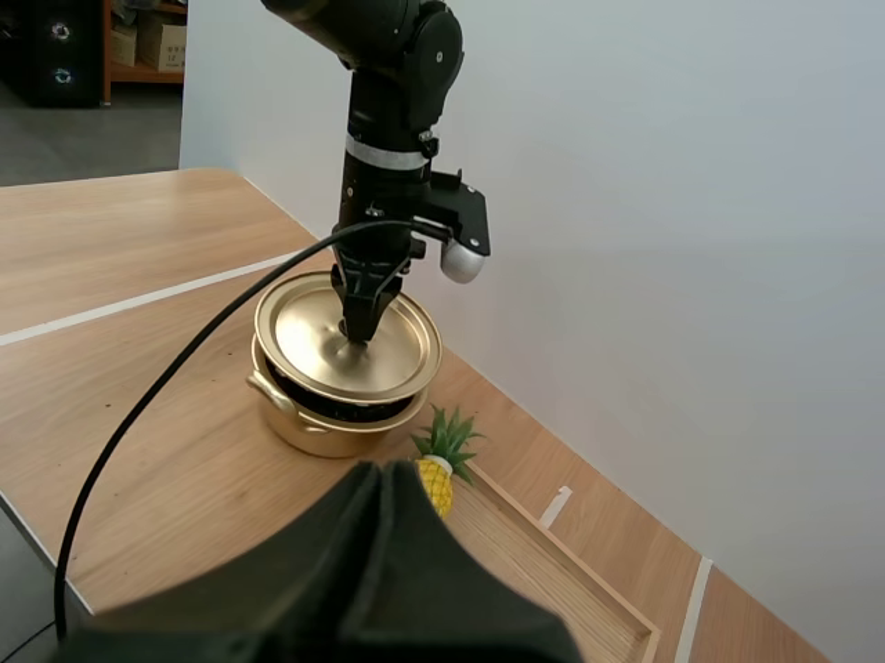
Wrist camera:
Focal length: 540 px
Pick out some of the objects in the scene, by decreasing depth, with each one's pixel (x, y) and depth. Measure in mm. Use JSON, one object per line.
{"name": "wooden shelf", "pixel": [141, 72], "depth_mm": 2097}
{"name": "cardboard box", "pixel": [162, 37], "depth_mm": 2061}
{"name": "cardboard box", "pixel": [123, 39], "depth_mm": 2024}
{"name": "black computer tower", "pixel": [51, 51], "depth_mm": 1782}
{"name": "wooden tray", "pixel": [501, 535], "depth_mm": 494}
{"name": "yellow pineapple toy", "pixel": [443, 456], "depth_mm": 473}
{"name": "gold cooking pot", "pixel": [325, 394], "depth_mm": 424}

